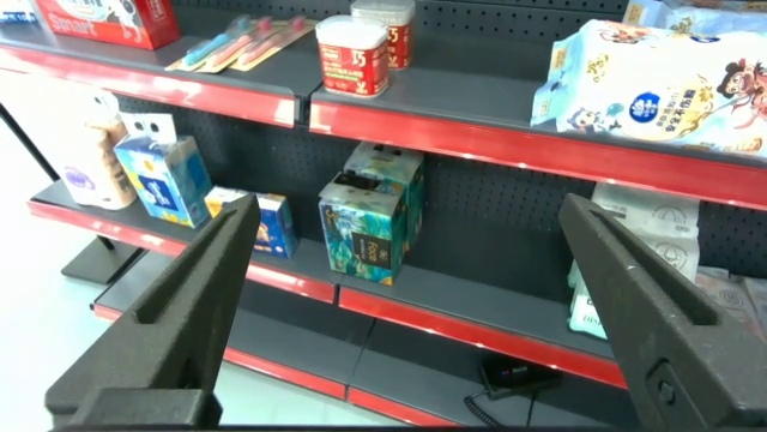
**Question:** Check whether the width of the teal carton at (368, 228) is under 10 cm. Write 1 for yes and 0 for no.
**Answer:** 0

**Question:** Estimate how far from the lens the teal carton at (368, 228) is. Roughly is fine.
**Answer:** 66 cm.

